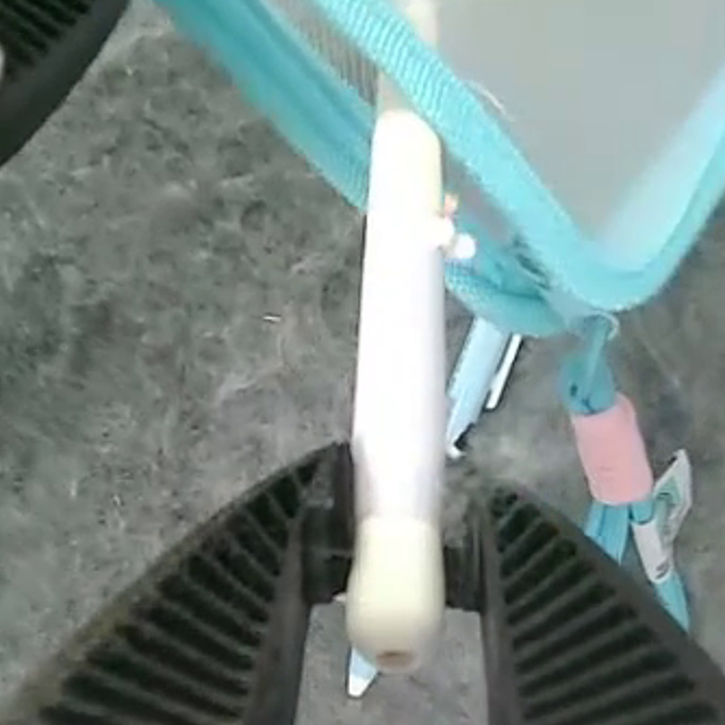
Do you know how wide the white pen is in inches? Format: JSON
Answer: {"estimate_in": 0.5}
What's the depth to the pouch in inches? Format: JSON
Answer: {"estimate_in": 9.6}
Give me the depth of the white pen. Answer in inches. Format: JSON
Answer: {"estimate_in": 5.8}
